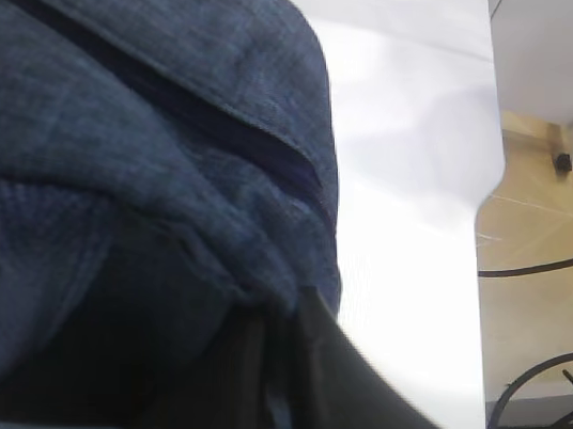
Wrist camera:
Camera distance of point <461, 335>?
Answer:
0.291 m
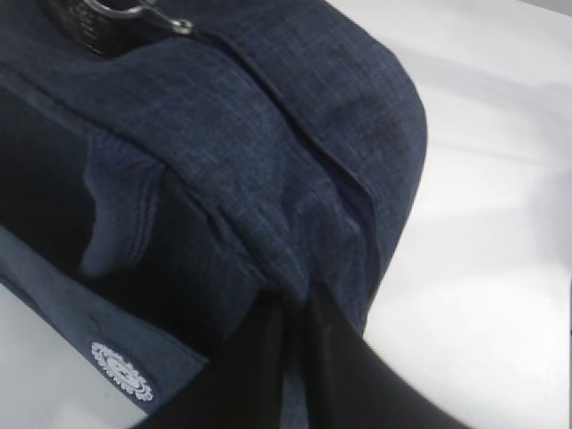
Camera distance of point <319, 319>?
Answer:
0.096 m
